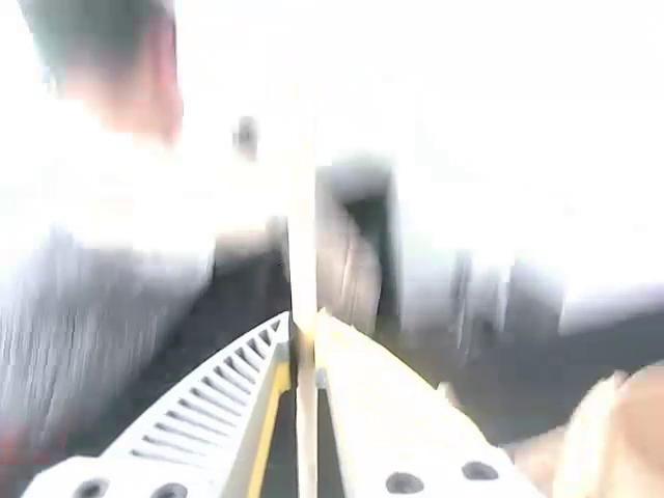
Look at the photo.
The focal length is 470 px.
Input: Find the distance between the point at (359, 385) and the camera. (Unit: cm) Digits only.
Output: 9.9
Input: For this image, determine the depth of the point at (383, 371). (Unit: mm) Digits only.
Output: 104
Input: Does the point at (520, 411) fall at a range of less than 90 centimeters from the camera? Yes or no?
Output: yes
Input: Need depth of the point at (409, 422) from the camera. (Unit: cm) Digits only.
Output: 8.8
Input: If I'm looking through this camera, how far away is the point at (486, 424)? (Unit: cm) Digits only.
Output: 45.0
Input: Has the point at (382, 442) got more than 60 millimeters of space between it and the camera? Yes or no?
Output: yes
